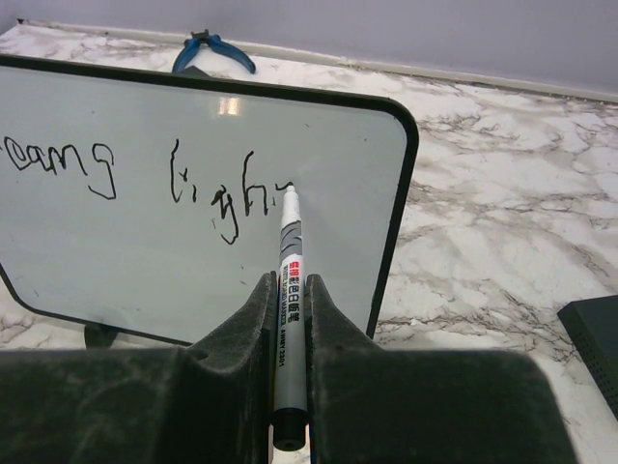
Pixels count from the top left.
Checking: how far is the white marker @ (x=291, y=261) from my camera right now?
Answer:
14.7 cm
Guess how far the whiteboard @ (x=145, y=251) is from the lens.
Answer:
25.4 cm
Does the gap between the lens and the spot at pixel (x=346, y=372) exceed 6.7 cm? Reply YES or NO.
Answer:
NO
Estimate how far the whiteboard @ (x=145, y=251) lies from the white marker @ (x=291, y=261) in the physical scene.
Answer:
14.9 cm
